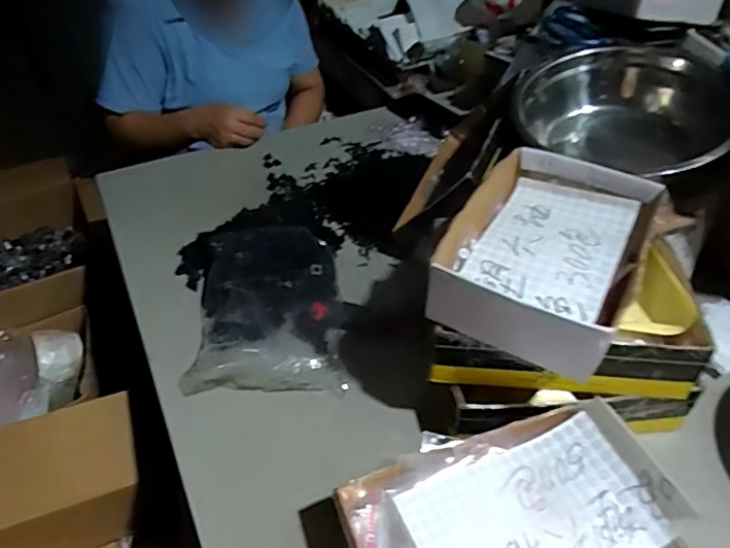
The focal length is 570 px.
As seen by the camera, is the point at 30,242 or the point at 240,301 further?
the point at 30,242

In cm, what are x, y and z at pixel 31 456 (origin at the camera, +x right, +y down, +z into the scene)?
(-41.6, 22.8, 71.5)

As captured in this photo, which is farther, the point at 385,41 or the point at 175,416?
the point at 385,41

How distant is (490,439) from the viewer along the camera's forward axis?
0.528 metres

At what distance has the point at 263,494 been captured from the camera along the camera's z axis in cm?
56.4

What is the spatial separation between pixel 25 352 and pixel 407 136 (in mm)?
777

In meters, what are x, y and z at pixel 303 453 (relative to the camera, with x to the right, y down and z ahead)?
(-0.064, 0.186, 0.592)

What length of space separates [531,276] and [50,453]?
0.623 m

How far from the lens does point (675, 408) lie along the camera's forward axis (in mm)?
574

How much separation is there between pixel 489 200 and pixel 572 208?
0.283 feet

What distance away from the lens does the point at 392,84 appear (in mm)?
1293

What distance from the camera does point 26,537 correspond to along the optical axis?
0.716 meters

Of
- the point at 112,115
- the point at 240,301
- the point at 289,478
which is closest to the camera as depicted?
the point at 289,478

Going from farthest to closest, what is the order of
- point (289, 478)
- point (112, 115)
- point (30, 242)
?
point (30, 242) > point (112, 115) > point (289, 478)

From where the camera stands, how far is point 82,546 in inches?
30.44

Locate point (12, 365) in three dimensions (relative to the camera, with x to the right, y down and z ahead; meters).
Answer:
(-0.618, 0.160, 1.005)

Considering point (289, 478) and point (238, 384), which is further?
point (238, 384)

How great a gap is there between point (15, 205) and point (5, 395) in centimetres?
42.9

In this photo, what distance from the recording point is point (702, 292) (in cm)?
74.0

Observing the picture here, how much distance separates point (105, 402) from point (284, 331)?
0.272 meters

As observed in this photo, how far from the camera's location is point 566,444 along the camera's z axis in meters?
0.524

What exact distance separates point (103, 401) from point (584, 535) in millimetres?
604

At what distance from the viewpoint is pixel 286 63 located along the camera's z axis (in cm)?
115.2
